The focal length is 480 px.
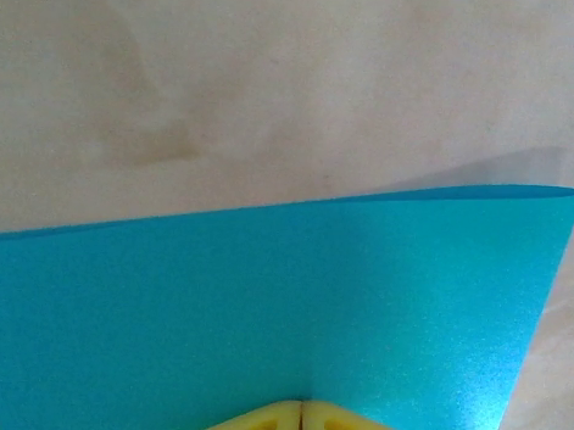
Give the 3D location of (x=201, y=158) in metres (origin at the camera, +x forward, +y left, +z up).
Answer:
(0.064, 0.011, 0.007)

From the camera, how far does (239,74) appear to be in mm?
62

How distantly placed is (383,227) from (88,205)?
4.4cm

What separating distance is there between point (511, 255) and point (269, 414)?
0.054m

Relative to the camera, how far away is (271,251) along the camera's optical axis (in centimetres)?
7.2

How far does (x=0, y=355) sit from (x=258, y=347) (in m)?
0.037

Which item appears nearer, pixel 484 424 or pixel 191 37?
pixel 191 37

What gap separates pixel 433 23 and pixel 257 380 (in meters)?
0.063

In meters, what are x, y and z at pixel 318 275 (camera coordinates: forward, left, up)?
(0.077, -0.005, -0.010)

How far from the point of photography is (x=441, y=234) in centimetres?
8.2

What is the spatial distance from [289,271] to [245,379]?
0.022 m

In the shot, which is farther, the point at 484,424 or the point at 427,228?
the point at 484,424

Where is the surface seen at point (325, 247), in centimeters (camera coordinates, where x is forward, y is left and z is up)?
(7.5, -0.6, -0.5)

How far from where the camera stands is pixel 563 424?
135mm

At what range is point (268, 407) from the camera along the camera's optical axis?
83 mm

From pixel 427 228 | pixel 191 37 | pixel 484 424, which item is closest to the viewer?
pixel 191 37

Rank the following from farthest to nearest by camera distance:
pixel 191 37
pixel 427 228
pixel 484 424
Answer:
pixel 484 424 > pixel 427 228 > pixel 191 37

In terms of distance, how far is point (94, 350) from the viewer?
0.068m

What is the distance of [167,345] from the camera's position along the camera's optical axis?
0.238 feet

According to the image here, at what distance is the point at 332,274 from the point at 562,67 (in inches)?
2.07

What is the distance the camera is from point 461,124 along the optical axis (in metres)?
0.078

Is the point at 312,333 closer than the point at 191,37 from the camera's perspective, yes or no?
No

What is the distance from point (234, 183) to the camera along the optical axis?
67 millimetres
